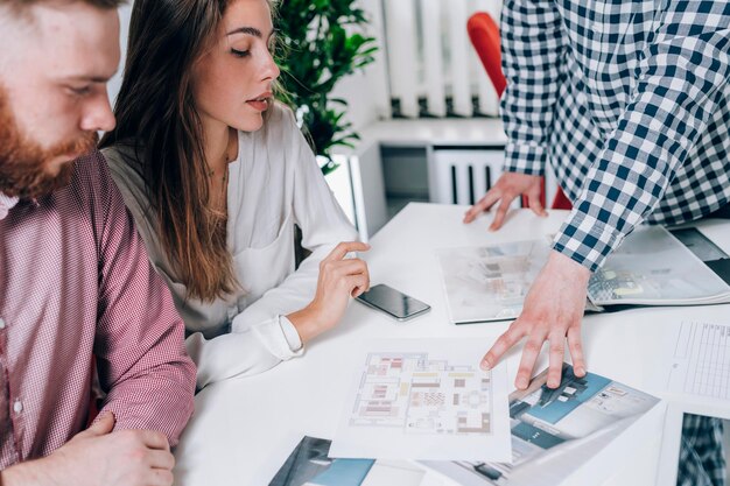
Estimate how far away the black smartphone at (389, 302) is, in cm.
125.5
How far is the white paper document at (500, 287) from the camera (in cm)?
130.6
